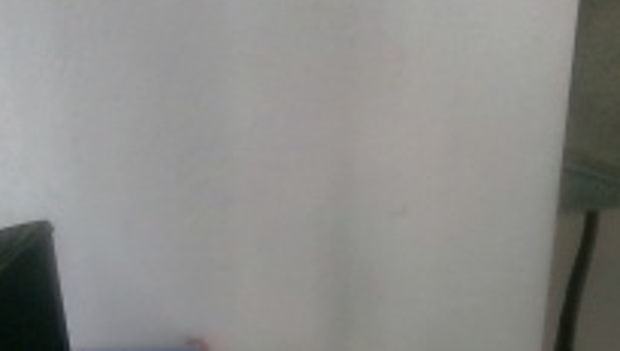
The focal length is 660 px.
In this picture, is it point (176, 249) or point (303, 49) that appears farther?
point (176, 249)

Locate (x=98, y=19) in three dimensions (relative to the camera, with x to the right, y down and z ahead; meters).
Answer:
(-0.073, -0.053, 0.231)

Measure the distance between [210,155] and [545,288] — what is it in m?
0.144

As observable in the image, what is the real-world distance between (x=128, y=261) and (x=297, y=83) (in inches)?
3.89

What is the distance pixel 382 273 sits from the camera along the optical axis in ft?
0.857

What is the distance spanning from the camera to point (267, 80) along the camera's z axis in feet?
0.776

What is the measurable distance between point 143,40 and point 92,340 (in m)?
0.128

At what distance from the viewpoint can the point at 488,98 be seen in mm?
238

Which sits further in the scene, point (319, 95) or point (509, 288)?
point (509, 288)

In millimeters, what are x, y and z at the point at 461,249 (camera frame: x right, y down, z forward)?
(60, 29, 257)

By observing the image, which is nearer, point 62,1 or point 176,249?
point 62,1

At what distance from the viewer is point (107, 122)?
243mm

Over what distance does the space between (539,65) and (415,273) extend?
0.300 feet

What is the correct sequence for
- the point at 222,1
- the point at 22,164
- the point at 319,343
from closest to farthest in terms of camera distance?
the point at 222,1 → the point at 22,164 → the point at 319,343

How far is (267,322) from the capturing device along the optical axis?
0.884 ft

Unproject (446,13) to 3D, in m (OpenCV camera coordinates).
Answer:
(0.047, -0.055, 0.228)

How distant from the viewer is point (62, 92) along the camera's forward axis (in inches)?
9.42

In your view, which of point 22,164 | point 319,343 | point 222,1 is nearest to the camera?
point 222,1

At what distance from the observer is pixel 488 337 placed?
270 mm

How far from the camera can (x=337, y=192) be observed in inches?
9.84

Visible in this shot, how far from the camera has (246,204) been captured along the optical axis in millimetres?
252

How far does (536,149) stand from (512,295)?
62mm

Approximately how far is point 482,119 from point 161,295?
0.471ft
